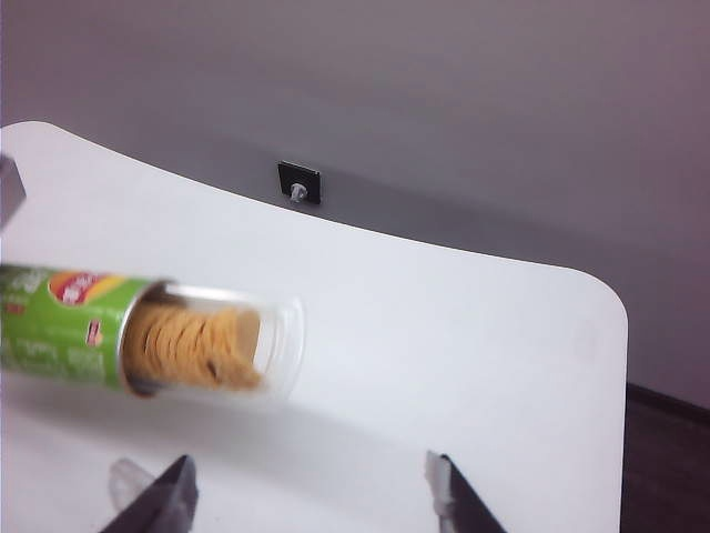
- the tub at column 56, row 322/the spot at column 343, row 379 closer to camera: The tub at column 56, row 322
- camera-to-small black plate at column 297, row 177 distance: 1.035 m
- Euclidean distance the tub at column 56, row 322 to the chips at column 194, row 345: 0.075 m
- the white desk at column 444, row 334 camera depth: 0.459 m
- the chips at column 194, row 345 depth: 0.262 m
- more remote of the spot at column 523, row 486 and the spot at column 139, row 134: The spot at column 139, row 134
